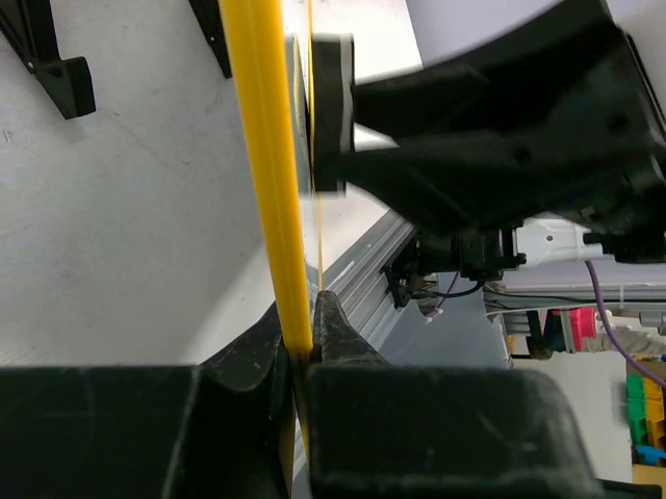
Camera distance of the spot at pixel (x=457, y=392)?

Approximately 0.033 meters

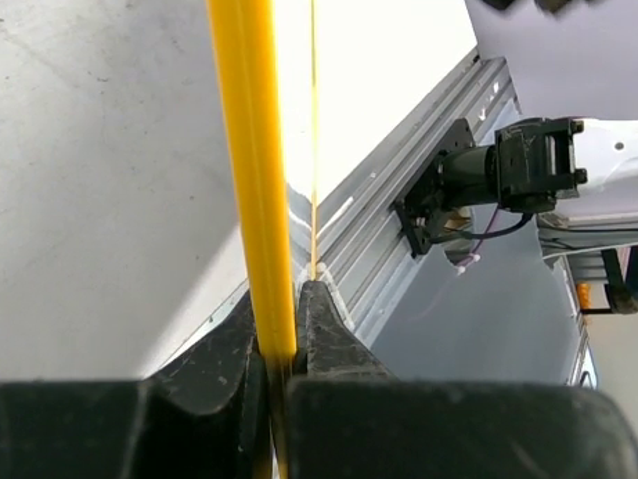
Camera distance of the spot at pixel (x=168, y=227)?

Approximately 0.328 meters

